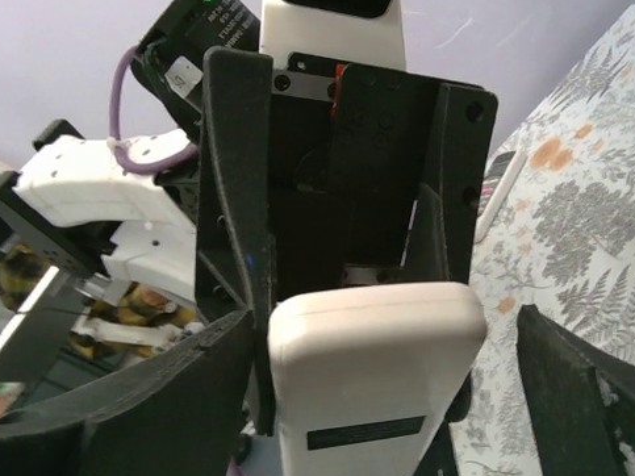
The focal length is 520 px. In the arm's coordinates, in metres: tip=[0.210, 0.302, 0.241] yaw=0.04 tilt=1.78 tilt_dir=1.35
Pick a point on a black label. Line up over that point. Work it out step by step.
Black label: pixel (339, 437)
Spot straight below the gripper: right of the picture
Gap right in the picture ~ -0.034 m
Gap up in the picture ~ -0.015 m
Picture right, in the arm's axes = (cos(yaw), sin(yaw)) = (cos(0.04), sin(0.04)) = (0.999, 0.040)
Picture up, in the arm's axes = (-sin(yaw), cos(yaw)) = (-0.040, 0.999)
Move = gap right * picture right + gap up * picture up = -0.034 * (0.999, 0.040) + (-0.015) * (-0.040, 0.999) = (-0.033, -0.016) m
Target = tip + move = (0.210, 0.302) + (-0.033, -0.016) = (0.177, 0.286) m
Distance to move = sqrt((-0.033)**2 + (-0.016)**2) = 0.037 m
Lined up already (within 0.02 m)? 0.037 >= 0.02, so no
